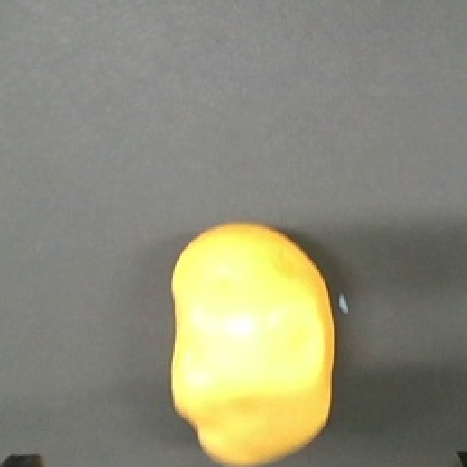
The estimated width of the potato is 6cm.
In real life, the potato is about 9cm long.
